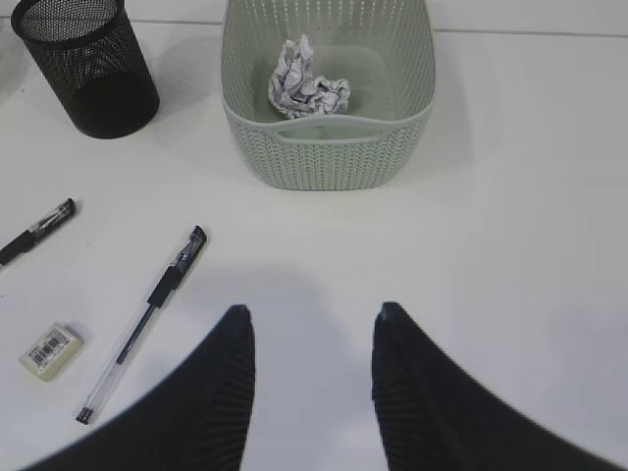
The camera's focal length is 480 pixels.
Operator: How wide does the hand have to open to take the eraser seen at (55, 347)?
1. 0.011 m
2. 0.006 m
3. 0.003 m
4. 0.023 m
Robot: 4
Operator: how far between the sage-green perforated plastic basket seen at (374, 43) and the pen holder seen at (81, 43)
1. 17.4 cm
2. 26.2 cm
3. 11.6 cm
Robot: 2
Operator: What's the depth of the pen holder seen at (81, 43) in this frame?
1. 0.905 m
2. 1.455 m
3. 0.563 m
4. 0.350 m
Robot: 4
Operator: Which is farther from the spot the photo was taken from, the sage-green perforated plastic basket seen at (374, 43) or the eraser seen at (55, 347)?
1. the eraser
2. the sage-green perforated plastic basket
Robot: 2
